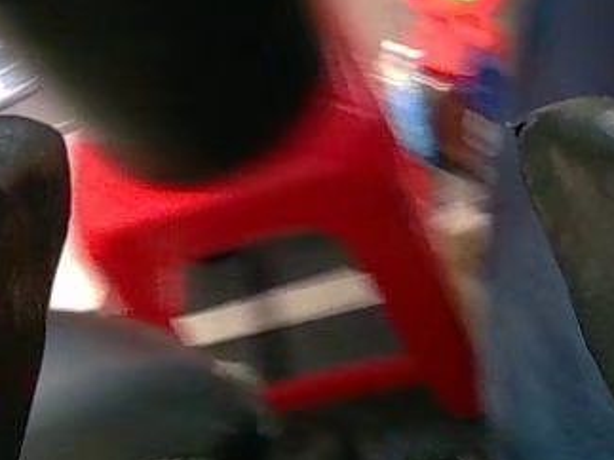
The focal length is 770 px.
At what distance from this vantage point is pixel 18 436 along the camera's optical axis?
0.078 metres

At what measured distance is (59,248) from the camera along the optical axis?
91mm

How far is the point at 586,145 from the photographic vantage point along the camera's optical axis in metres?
0.088

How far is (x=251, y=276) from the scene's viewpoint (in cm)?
90.8

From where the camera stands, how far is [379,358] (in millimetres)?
863

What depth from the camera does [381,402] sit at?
0.867 m

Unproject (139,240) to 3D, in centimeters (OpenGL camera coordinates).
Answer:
(-12.6, -0.7, -57.2)

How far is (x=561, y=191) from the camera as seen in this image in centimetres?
9.6

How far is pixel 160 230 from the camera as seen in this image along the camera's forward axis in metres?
0.567

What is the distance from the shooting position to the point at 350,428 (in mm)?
856
